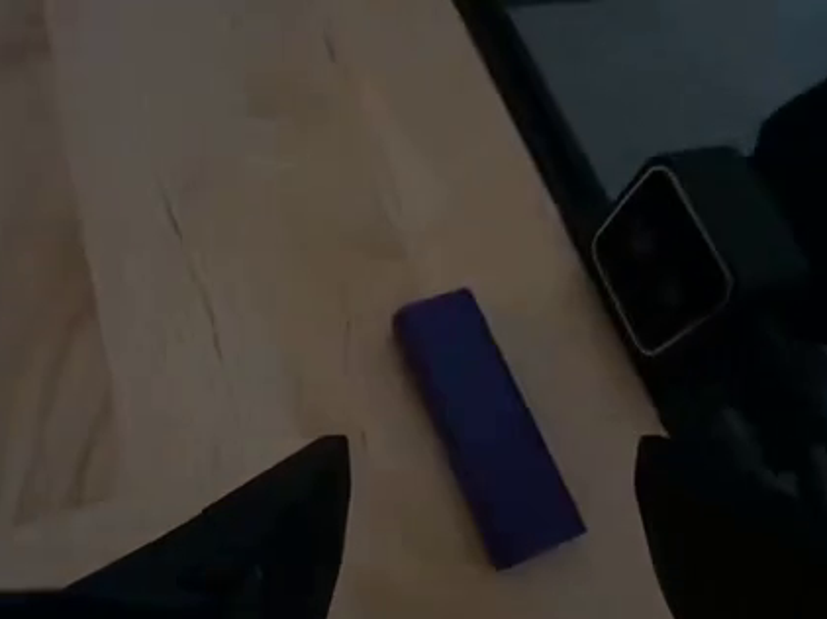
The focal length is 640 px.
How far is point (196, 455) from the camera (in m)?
0.17
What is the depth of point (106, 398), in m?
0.17
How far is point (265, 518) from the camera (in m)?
0.07
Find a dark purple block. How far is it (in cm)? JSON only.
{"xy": [508, 478], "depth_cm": 16.6}
